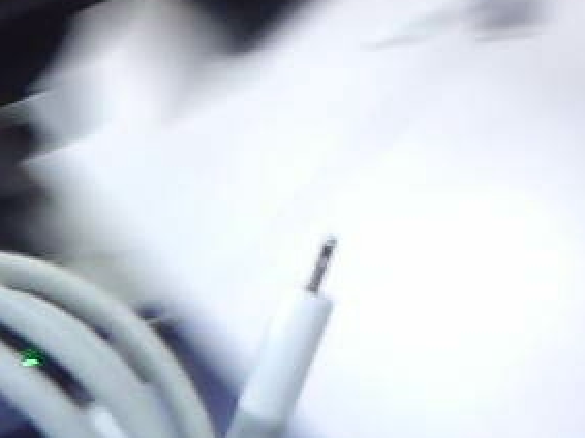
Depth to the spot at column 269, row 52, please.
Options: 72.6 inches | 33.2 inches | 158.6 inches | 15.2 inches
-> 33.2 inches
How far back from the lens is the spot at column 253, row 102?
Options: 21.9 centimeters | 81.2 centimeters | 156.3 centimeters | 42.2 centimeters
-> 81.2 centimeters
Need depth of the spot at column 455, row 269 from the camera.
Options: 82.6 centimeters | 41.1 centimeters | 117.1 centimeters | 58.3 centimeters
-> 58.3 centimeters
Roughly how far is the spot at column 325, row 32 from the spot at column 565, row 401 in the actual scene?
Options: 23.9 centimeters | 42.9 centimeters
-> 42.9 centimeters
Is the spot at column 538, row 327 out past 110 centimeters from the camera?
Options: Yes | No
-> No
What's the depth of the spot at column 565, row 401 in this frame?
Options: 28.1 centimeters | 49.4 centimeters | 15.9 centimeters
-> 49.4 centimeters
